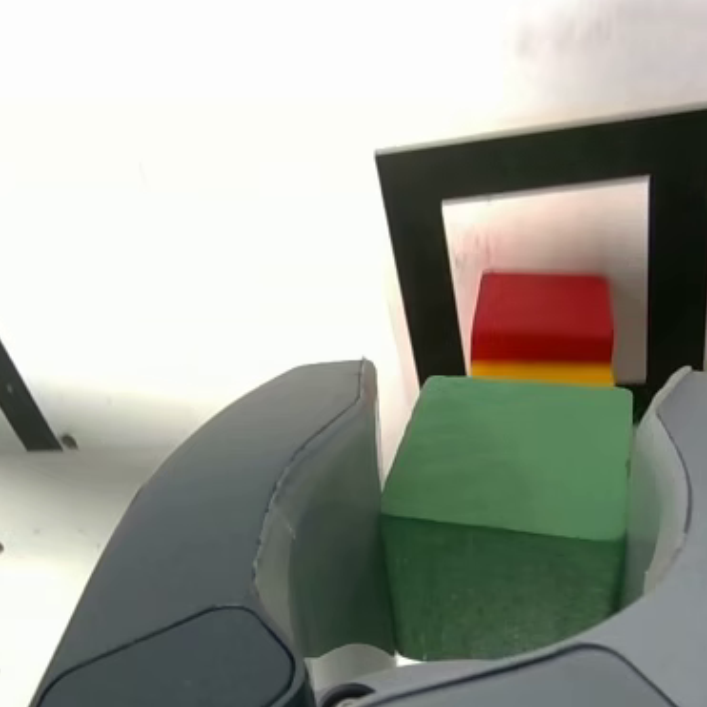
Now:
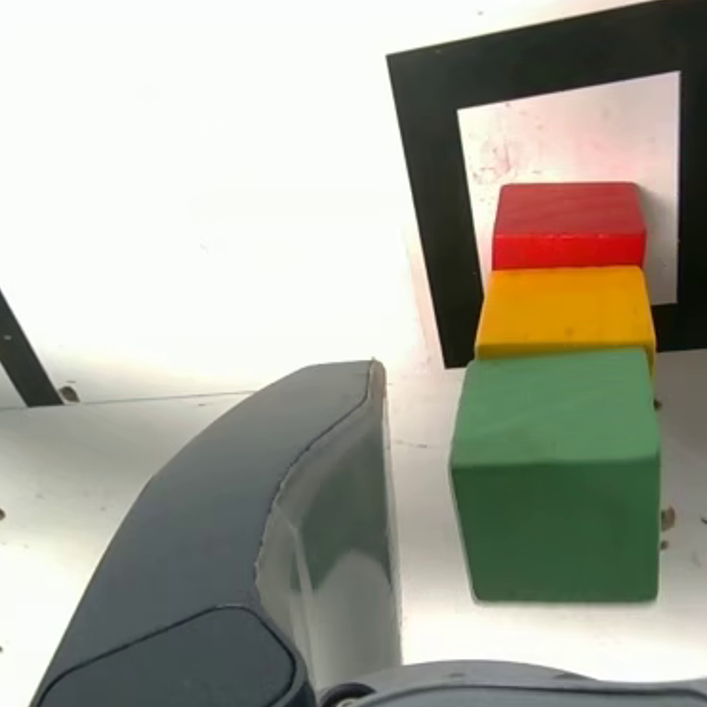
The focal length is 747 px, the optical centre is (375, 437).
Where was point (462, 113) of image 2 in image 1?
[445, 204]
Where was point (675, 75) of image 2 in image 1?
[645, 178]
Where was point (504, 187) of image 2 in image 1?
[484, 273]
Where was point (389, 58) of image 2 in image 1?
[378, 157]
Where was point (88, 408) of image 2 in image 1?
[86, 454]
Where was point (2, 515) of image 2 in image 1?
[1, 548]
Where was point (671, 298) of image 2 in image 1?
[641, 376]
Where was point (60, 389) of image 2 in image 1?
[59, 437]
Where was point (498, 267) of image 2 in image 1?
[476, 359]
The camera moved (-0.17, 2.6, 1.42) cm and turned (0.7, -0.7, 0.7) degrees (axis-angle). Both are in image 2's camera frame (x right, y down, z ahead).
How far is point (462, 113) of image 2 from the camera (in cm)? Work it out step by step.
In image 1: (445, 204)
Lens distortion: small
With the camera's turn undone = (445, 204) rotated by (-0.7, 0.7, -0.7) degrees = (451, 213)
Shift in y = 213 - 113 = 100 px
Pixels from centre = 213 - 437 = -224 px
Depth = (focal length × move down - pixels from centre × move ahead) / shift = (747 × 2.6 - (-224) × 1.42) / 100 = (1942.2 - (-318.08)) / 100 = 2260.28 / 100 = 22.6 cm
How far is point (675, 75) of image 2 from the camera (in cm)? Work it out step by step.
In image 1: (645, 178)
Lens distortion: small
With the camera's turn undone = (645, 178) rotated by (-0.7, 0.7, -0.7) degrees = (651, 184)
Shift in y = 184 - 75 = 109 px
Pixels from centre = 184 - 437 = -253 px
Depth = (focal length × move down - pixels from centre × move ahead) / shift = (747 × 2.6 - (-253) × 1.42) / 109 = (1942.2 - (-359.26)) / 109 = 2301.46 / 109 = 21.1 cm
